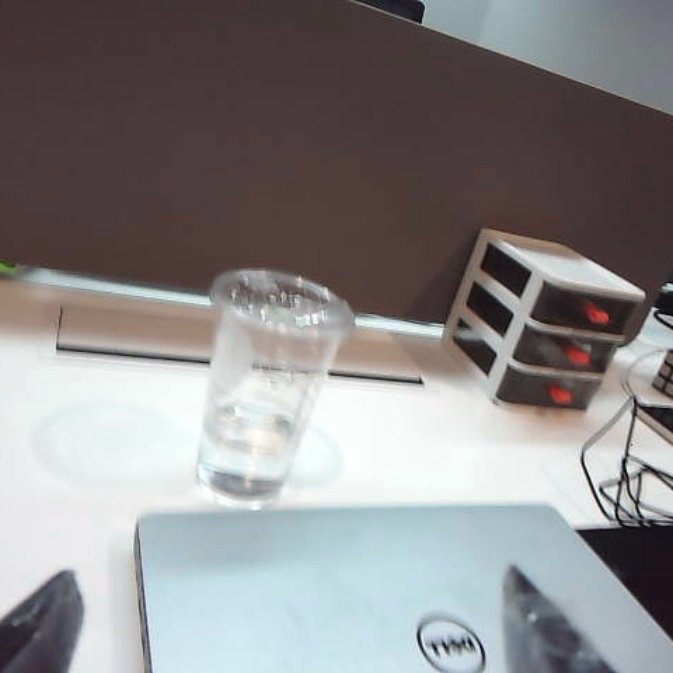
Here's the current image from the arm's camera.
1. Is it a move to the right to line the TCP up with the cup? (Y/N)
N.
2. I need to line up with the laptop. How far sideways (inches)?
1 right
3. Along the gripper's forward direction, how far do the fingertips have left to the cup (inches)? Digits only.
11
